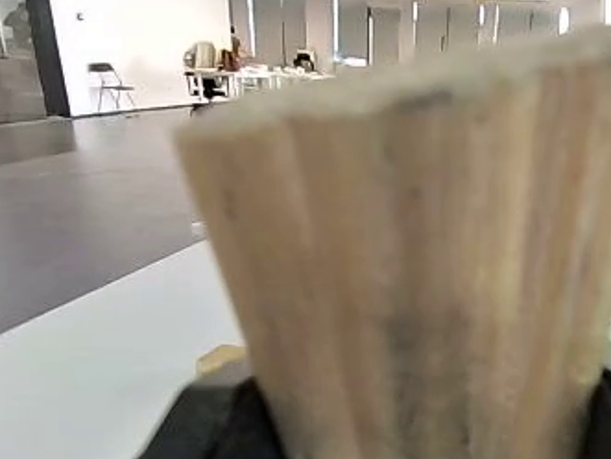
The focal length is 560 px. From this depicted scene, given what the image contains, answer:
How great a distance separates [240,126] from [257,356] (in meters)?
0.03

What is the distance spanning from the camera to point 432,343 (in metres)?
0.06

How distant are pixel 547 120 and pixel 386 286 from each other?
0.02m

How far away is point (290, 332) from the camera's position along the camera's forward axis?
0.07 metres

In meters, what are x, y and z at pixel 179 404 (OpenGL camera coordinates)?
(-0.016, -0.022, -0.071)

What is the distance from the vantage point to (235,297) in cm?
6.7

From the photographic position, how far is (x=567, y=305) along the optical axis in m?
0.06

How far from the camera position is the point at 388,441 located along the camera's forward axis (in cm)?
6.8

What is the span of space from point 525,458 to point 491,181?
3.8 cm

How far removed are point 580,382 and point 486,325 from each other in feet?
0.05

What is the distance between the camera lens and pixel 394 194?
57mm

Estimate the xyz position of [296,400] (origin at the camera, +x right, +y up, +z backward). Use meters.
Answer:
(-0.001, -0.022, -0.070)

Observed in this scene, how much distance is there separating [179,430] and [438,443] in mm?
32

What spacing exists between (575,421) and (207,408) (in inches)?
1.85

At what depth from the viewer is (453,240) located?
5.7 centimetres

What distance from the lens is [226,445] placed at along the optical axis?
6.4 centimetres

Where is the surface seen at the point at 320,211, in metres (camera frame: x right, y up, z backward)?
(0.002, 0.002, -0.059)

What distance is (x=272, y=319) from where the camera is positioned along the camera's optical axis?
0.213ft
